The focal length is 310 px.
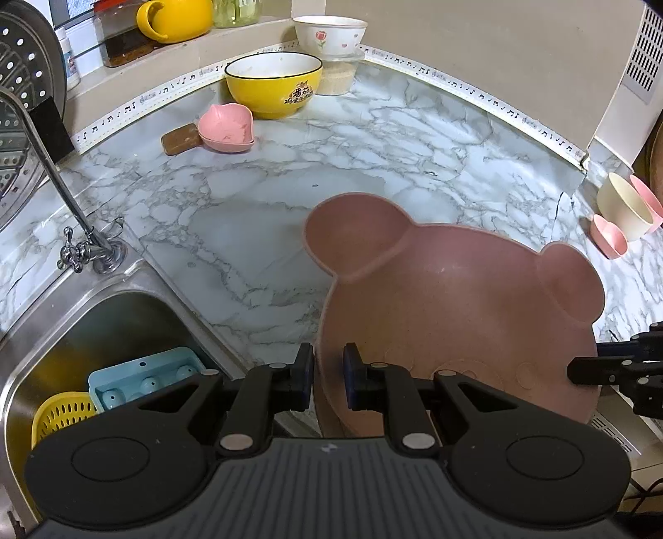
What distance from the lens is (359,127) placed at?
0.387 meters

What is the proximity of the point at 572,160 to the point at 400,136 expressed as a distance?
0.256m

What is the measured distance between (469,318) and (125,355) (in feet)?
1.117

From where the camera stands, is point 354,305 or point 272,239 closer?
point 354,305

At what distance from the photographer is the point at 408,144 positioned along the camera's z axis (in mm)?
373

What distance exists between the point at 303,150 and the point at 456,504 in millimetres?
365

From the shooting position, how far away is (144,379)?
0.930ft

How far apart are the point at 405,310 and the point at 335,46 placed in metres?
0.394

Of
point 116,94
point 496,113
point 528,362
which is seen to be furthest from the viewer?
point 496,113

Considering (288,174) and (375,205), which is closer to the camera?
(375,205)

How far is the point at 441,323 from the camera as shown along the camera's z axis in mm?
191

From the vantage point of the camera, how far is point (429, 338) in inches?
7.35

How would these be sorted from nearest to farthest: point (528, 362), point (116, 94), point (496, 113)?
point (528, 362)
point (116, 94)
point (496, 113)

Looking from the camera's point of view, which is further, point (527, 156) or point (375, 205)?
point (527, 156)

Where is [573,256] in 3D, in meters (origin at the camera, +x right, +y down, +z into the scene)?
(0.195, -0.017, 0.191)

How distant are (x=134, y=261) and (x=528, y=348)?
0.352 metres

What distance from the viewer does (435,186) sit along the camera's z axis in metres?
0.327

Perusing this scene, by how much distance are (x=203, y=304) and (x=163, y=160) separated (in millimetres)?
225

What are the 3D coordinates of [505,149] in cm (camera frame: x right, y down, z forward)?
(26.5, -19.0, 38.3)

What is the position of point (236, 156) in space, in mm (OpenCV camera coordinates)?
(-107, -141, 337)

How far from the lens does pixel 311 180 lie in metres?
0.316

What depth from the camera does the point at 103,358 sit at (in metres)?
0.266

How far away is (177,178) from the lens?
1.031 ft
